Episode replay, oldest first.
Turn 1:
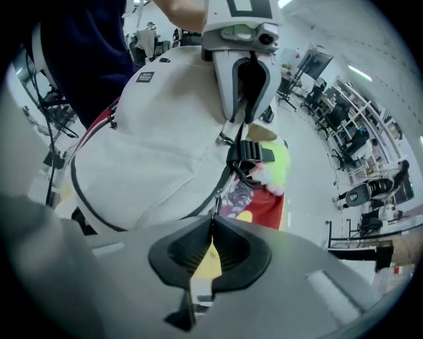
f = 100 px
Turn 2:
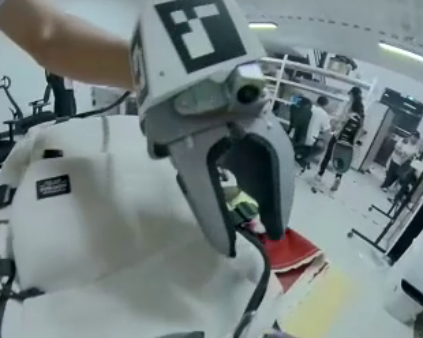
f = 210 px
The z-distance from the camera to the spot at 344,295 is 107.4 centimeters.
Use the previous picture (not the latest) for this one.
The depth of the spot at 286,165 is 19.9 centimeters.
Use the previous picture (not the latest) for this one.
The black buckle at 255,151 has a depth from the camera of 14.3 centimeters.
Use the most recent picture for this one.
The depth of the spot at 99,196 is 26.3 centimeters.
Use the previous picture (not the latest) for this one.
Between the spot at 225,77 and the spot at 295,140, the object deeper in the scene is the spot at 295,140.
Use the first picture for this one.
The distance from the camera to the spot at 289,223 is 90.8 centimeters.
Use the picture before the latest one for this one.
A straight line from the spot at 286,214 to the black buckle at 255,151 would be 127.7 centimeters long.
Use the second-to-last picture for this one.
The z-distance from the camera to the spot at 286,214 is 95.6 centimeters.
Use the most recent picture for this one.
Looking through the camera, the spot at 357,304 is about 99.0 centimeters away.
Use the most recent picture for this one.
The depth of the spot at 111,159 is 29.8 centimeters.
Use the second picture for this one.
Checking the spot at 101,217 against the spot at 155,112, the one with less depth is the spot at 155,112.
